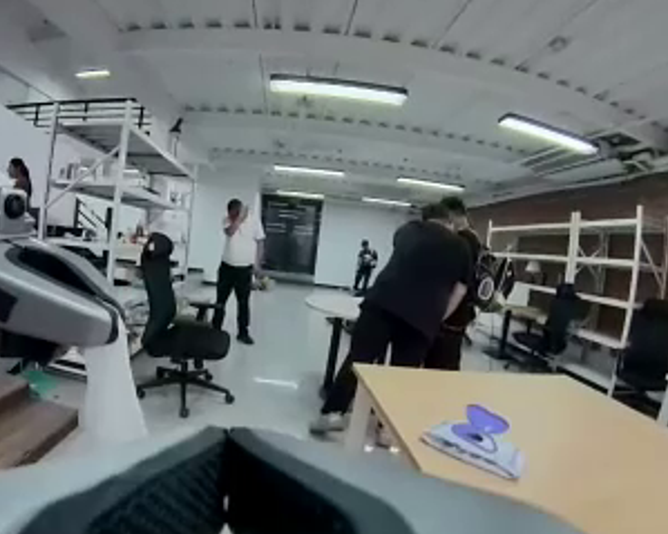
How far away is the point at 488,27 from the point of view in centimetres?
231.7

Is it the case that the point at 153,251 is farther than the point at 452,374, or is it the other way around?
the point at 153,251

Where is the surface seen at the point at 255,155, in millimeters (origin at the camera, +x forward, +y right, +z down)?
(5066, -1176, -1782)

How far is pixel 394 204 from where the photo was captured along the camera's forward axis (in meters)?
5.953

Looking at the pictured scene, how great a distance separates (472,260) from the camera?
2.233m

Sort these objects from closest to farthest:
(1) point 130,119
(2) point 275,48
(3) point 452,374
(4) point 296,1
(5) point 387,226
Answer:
(3) point 452,374 → (1) point 130,119 → (4) point 296,1 → (2) point 275,48 → (5) point 387,226

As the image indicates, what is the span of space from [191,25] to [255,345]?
3.312 m

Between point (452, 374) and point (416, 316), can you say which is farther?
point (416, 316)

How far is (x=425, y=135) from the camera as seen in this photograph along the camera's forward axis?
4847 millimetres

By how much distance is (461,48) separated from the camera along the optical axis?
8.705 ft

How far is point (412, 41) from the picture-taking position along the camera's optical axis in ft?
8.665

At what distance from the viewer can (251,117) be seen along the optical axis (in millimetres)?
4403

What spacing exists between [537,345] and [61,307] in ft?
16.398

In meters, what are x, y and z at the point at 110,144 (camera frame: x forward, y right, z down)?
(2.327, -1.848, -1.082)

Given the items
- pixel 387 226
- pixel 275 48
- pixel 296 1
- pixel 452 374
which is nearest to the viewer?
pixel 452 374

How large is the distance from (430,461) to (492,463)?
5.22 inches

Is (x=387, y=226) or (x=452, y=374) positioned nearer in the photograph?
(x=452, y=374)

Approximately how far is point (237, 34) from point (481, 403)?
300.2cm

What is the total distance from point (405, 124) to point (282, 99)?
5.692ft

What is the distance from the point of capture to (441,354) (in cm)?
247.2

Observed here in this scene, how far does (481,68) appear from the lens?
9.201ft

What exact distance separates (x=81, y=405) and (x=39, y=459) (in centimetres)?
60.0

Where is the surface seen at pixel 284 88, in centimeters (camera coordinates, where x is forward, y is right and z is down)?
(283.9, -37.8, -163.0)
